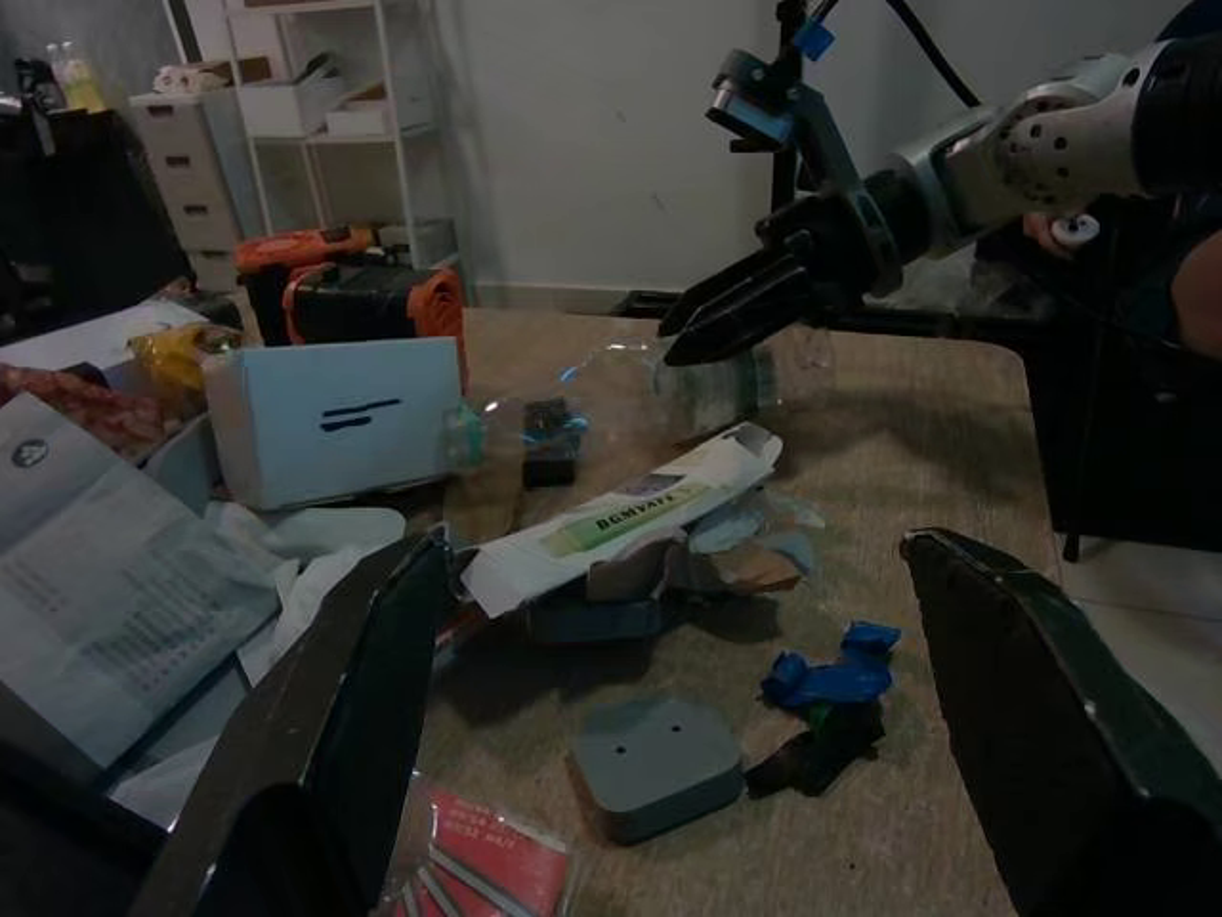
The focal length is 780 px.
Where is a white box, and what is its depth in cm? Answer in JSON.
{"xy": [319, 421], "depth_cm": 33.8}
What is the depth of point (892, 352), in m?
0.51
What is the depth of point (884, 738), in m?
0.25
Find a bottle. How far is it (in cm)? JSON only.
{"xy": [621, 400], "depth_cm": 41.2}
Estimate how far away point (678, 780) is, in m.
0.23
